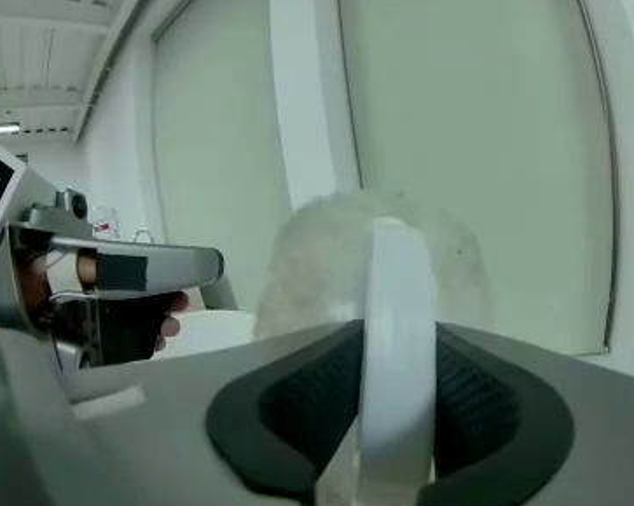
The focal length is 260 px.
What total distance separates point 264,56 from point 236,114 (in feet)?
1.026

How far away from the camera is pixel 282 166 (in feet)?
3.601

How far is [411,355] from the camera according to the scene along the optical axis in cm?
8.3

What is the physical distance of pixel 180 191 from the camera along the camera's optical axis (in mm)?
1778

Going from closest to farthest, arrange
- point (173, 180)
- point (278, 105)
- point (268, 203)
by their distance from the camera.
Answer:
point (278, 105), point (268, 203), point (173, 180)

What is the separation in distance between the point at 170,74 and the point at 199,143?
0.739 metres

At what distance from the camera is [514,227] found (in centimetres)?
61.9

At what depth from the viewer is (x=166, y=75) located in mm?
1659

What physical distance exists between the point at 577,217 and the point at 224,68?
1667 millimetres

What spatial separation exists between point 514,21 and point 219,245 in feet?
5.641

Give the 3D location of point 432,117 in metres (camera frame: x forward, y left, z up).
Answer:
(0.671, -0.334, 0.409)

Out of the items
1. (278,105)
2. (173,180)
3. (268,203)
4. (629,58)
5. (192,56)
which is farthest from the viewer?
(173,180)

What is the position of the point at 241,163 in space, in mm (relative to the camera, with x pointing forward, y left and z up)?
(1265, 378, 420)

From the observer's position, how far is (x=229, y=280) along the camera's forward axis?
5.355 ft

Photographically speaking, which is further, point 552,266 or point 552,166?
point 552,266

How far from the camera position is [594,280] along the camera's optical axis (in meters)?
0.503

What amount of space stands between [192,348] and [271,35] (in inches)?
51.97

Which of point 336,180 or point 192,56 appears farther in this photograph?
point 192,56

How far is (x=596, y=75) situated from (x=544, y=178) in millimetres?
340

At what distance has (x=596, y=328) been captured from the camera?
1.747 ft

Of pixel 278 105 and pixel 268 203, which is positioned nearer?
pixel 278 105

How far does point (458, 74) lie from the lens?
575 millimetres

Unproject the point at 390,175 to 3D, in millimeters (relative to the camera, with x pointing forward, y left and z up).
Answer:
(821, -236, 256)
